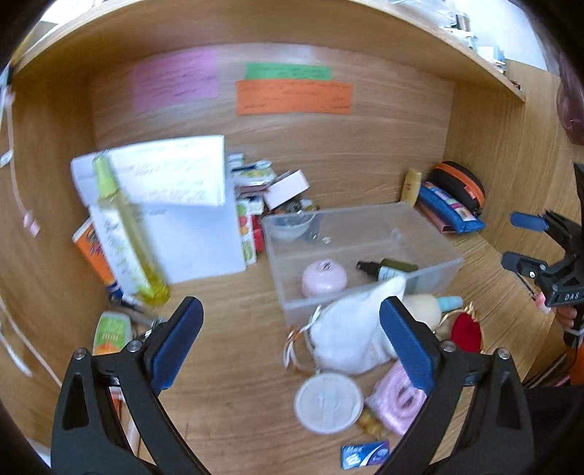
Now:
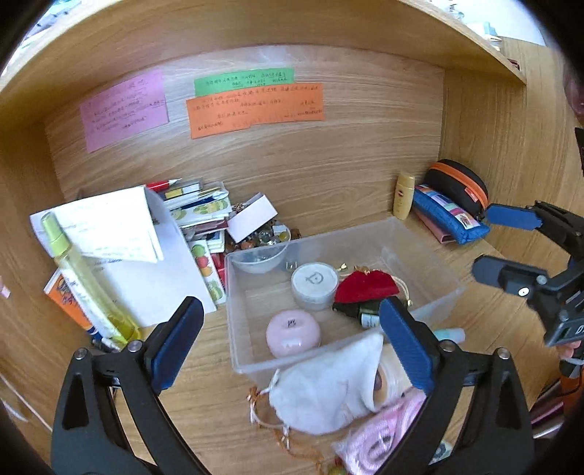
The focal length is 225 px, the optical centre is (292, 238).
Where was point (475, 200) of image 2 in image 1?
[473, 197]
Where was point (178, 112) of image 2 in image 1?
[228, 90]
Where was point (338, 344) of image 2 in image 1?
[366, 287]
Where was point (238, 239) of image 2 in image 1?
[272, 206]
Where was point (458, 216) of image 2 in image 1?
[457, 209]
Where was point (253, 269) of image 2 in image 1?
[283, 234]
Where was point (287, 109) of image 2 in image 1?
[321, 102]
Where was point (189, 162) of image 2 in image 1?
[232, 135]
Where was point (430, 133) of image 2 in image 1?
[437, 137]
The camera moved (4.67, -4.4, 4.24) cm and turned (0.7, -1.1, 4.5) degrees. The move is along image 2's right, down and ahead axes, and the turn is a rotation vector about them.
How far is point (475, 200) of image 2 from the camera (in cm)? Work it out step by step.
In image 1: (473, 197)
Lens distortion: too large to triangulate
Estimated depth ≈ 32.0 cm
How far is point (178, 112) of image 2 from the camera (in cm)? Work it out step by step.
In image 1: (228, 90)
Lens distortion: too large to triangulate
Estimated depth ≈ 24.5 cm
